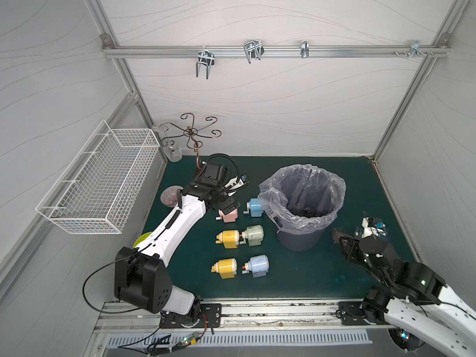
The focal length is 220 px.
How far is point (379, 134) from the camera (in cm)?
116.3
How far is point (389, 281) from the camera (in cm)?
51.3
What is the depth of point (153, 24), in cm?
77.9
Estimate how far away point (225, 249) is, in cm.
89.9
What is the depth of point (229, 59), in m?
0.871
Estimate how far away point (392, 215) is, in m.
1.008
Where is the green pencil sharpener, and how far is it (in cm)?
(254, 234), 85.9 cm
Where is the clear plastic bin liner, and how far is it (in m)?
(297, 198), 0.876 m
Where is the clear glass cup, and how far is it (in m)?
(171, 150), 0.992 m
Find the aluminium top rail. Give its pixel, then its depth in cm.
(206, 51), 78.7 cm
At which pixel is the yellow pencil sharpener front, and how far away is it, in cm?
(227, 268), 77.4 cm
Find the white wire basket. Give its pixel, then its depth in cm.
(98, 193), 69.6 cm
